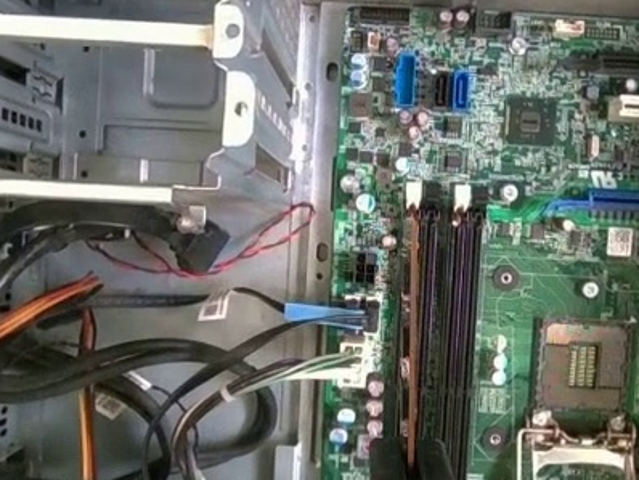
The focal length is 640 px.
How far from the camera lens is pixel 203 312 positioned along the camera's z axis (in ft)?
0.930

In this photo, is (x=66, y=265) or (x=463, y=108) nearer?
(x=463, y=108)

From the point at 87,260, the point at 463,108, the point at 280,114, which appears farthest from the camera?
the point at 87,260

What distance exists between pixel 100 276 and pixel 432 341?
15.6 cm

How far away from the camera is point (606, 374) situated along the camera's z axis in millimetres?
278

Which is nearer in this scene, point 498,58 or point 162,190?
point 162,190

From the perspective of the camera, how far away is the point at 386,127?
28.6 cm

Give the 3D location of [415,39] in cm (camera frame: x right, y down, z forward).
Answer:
(4.3, -9.0, 28.4)

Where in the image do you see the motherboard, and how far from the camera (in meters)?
(618, 241), 0.279 meters

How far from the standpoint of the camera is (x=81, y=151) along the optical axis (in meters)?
0.311

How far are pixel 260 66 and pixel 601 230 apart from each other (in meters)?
0.174

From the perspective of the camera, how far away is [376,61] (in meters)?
0.286

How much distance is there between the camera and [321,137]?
29.4 centimetres

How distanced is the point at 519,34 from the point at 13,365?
0.257 m

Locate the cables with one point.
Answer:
[138,353]

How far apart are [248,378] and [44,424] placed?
13.1 centimetres

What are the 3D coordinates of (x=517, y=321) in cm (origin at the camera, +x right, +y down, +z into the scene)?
(9.0, 3.7, 28.3)

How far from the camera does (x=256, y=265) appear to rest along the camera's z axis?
298mm

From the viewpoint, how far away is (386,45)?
11.21 inches
